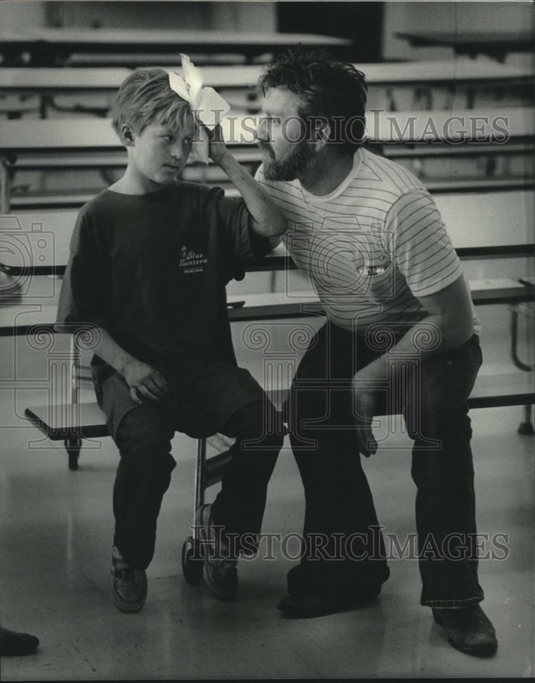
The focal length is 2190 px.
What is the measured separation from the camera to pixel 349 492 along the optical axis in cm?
534

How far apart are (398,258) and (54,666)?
1.22 m

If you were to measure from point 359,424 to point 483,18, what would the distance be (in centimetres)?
101

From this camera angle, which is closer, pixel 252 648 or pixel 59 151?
pixel 252 648

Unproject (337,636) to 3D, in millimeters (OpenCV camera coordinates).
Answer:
(163, 688, 5125)

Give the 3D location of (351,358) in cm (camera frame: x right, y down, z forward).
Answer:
(20, 4, 527)

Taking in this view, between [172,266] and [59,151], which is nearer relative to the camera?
[172,266]

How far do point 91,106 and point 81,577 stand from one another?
1.18 metres

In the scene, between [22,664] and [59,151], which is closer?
[22,664]

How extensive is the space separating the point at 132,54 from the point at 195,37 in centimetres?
16

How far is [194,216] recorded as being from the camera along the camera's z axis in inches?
198

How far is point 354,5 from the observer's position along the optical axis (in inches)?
203

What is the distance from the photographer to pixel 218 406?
5.16m

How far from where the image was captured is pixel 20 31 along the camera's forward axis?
5.05 metres

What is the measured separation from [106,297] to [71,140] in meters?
0.75

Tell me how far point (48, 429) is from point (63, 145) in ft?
2.93

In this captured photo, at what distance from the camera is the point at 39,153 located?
5598 mm

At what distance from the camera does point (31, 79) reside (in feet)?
17.9

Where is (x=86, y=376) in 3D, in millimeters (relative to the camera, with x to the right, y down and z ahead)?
(-440, 85, 5328)

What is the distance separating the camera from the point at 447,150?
5.37 m

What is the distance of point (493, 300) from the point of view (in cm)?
563
